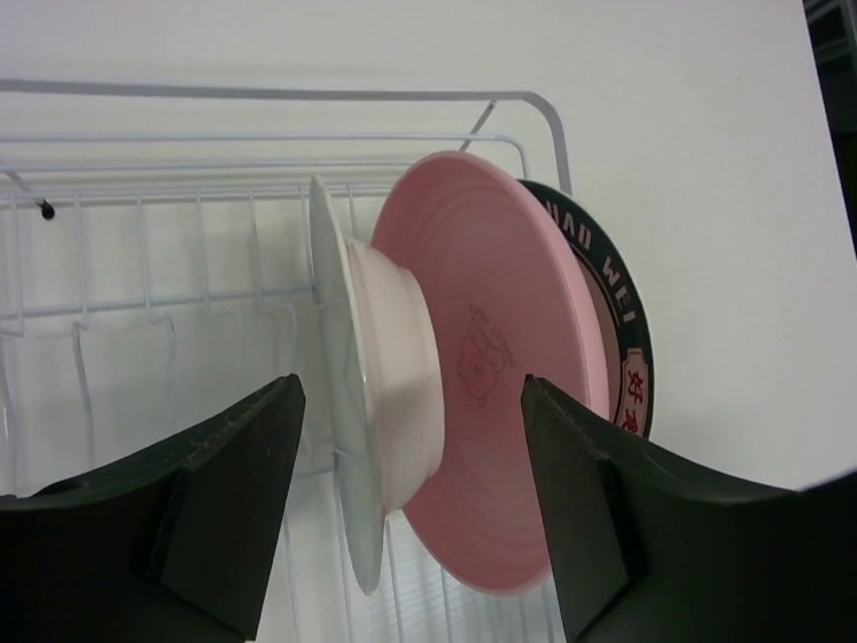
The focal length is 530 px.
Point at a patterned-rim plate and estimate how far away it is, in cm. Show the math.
Pixel: (609, 315)
Edge pixels: (563, 194), (650, 426)
Apparent span = sqrt((650 - 563)**2 + (426 - 194)**2) = 248 px
Actual span ~ 10.2 cm
Depth = focal length * actual span / apparent span = 530 * 10.2 / 248 = 21.8 cm
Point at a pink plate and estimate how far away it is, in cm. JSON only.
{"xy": [497, 402], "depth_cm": 24.7}
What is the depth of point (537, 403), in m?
0.13
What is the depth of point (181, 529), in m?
0.08
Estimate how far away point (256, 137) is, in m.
0.33
